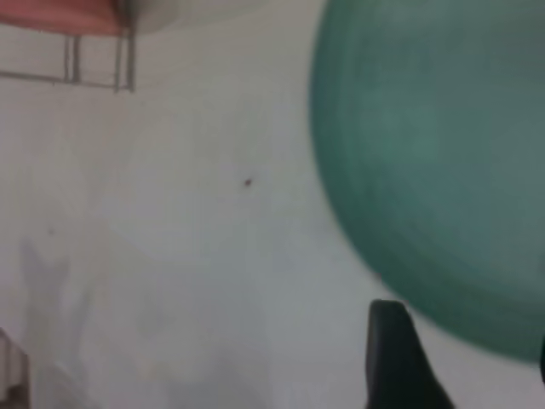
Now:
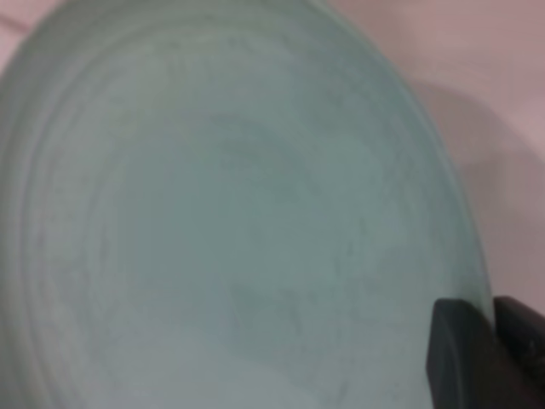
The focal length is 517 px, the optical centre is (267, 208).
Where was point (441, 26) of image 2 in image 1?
out of view
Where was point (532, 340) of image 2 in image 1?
on the gripper
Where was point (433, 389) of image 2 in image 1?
on the gripper
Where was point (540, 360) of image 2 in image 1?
on the gripper
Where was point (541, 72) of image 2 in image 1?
out of view
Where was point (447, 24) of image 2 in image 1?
out of view
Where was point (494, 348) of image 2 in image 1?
on the gripper
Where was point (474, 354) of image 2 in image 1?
on the gripper
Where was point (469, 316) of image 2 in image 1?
on the gripper
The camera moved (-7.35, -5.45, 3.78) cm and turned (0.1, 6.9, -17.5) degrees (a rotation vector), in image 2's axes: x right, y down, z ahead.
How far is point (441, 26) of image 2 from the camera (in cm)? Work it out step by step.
Match in image 1: out of view, so can't triangulate
Estimated depth ≈ 24.9 cm
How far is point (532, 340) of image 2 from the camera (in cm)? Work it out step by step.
Match in image 1: it moves with the camera, so can't triangulate
Estimated depth ≈ 10.7 cm
